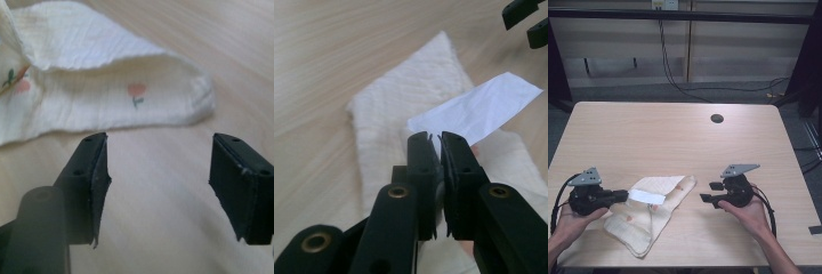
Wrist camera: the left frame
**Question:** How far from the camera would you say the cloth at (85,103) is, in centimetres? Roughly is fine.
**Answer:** Somewhere near 19 centimetres.

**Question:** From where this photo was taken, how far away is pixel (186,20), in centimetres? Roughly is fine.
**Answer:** Around 23 centimetres.

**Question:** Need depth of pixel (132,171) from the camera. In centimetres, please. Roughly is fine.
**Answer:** Pixel (132,171) sits about 15 centimetres away.

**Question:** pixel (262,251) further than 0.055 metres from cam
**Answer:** yes

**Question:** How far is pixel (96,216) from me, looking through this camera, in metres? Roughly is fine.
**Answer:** 0.08 metres.

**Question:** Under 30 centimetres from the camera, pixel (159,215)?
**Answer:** yes

